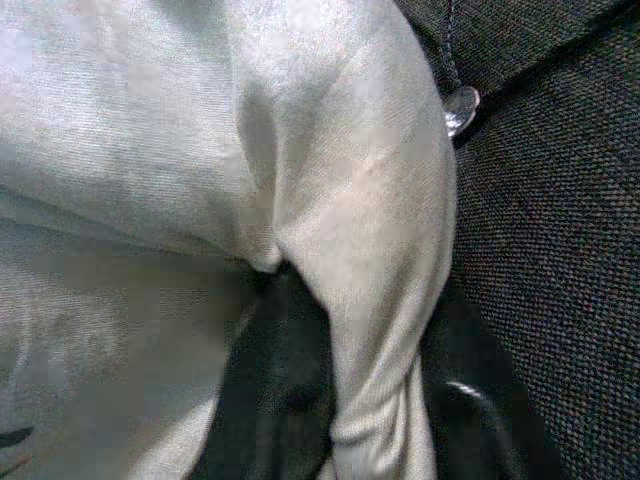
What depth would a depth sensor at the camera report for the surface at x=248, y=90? Around 2.4 inches.
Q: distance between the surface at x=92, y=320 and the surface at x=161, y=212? Around 1.2 inches.
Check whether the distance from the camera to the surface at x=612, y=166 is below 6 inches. Yes.
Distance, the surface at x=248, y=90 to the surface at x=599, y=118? Around 2.4 inches.
